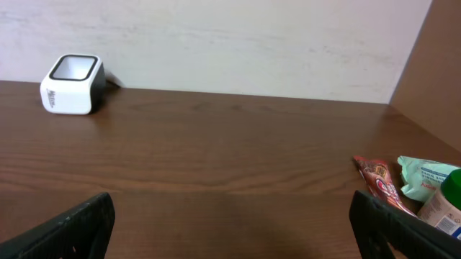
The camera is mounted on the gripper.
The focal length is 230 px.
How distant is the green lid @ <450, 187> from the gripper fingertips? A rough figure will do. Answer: around 31cm
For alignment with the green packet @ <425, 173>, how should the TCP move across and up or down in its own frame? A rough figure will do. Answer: right 30cm; down 13cm
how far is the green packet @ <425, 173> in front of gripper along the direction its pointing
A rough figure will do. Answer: around 22cm
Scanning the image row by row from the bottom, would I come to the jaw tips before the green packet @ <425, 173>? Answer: yes
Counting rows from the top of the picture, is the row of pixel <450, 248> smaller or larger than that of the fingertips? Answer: larger
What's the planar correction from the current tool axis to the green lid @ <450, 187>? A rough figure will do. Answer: right 26cm; down 10cm
